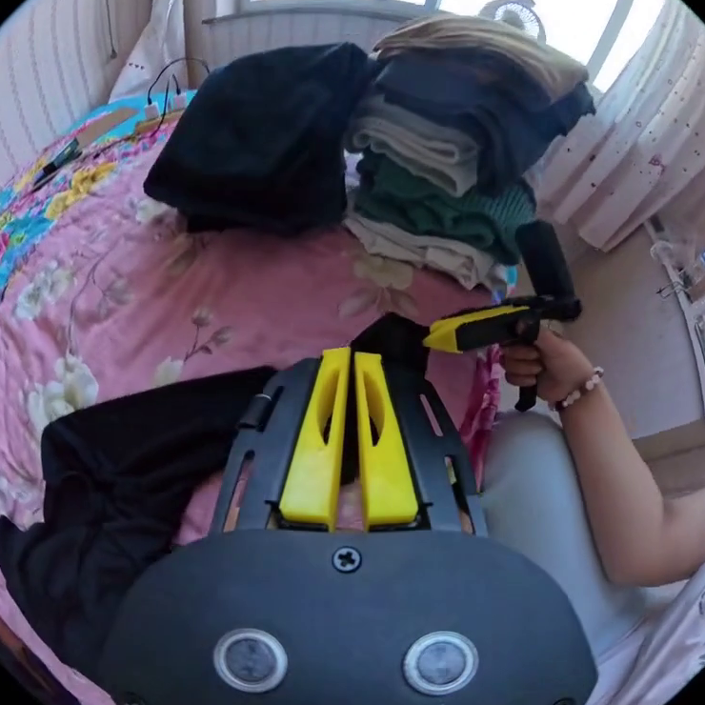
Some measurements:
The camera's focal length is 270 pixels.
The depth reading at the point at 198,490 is 24.9 cm.
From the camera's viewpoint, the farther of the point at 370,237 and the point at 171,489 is the point at 370,237.
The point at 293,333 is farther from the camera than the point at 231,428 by 7.2 cm.
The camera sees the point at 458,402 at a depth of 34.5 cm.
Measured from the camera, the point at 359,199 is 40.2 cm away.
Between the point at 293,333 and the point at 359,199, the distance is 25.2 cm.
